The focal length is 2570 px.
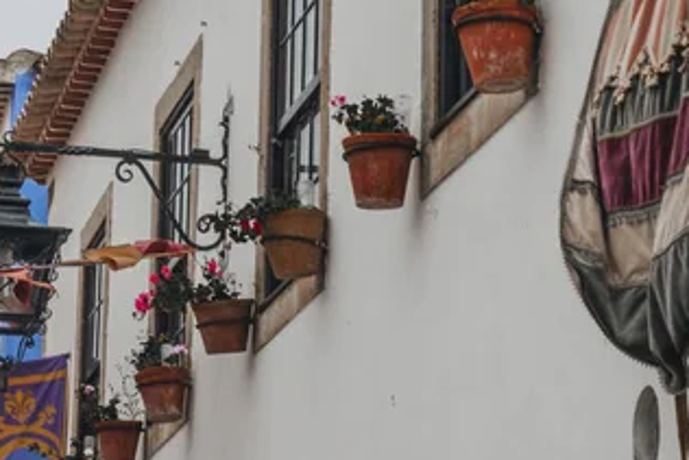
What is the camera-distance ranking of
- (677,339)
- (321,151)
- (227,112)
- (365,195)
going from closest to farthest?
(677,339)
(365,195)
(321,151)
(227,112)

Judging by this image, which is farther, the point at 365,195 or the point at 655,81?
the point at 365,195

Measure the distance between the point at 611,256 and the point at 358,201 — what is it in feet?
7.46

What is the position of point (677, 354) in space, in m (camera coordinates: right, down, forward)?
(0.73, 0.27, 5.67)

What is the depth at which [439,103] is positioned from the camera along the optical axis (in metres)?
7.95

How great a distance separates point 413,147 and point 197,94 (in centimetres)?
440

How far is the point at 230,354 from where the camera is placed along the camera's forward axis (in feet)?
35.3

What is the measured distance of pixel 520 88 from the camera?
6.97 m

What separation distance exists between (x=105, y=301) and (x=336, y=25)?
558 cm

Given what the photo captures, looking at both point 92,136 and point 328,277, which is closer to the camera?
point 328,277

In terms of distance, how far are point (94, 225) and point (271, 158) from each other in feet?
16.9

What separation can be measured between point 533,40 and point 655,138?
51.7 inches

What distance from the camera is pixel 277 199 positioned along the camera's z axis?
30.7 ft

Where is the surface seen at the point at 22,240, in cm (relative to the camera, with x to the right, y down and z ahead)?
(-154, 5, 1223)

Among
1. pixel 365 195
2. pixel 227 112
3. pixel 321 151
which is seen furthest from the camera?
pixel 227 112

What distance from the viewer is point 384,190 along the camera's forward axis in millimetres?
8011

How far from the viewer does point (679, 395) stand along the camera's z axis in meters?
5.74

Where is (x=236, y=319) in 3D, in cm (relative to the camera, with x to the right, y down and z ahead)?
(-44, 37, 1048)

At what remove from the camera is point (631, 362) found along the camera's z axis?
6196mm

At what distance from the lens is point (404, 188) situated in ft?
26.4

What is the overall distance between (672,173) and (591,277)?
1.40ft

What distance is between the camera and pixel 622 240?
586 cm
